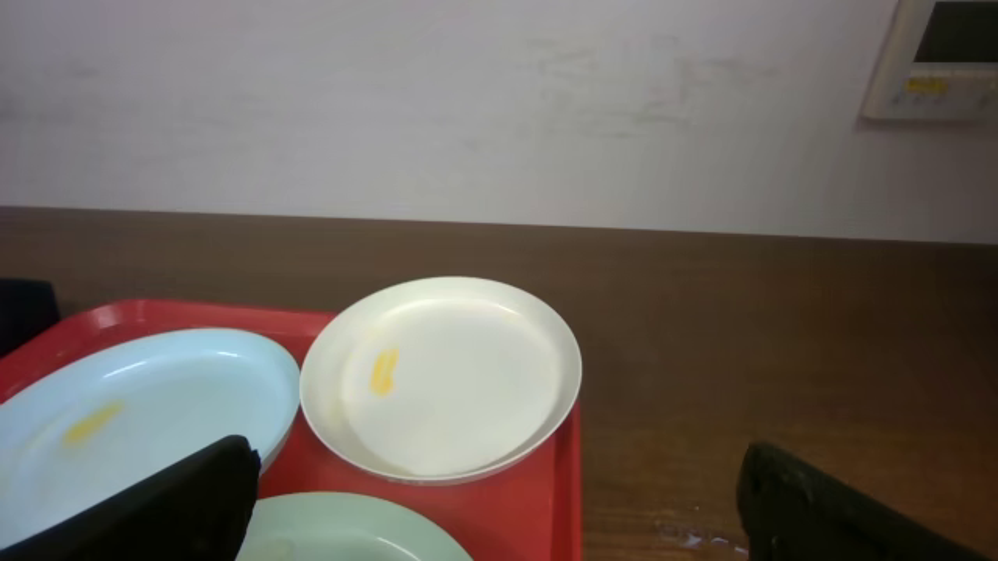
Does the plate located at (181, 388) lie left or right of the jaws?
Pretty sure it's left.
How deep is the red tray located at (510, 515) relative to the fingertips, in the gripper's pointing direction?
It's 0.131 metres.
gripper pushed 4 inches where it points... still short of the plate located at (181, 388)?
Yes.
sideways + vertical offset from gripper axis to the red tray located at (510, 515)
Shift 0.008 metres right and 0.167 metres down.
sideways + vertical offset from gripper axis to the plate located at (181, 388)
It's 0.226 metres left and 0.150 metres down in the gripper's frame.
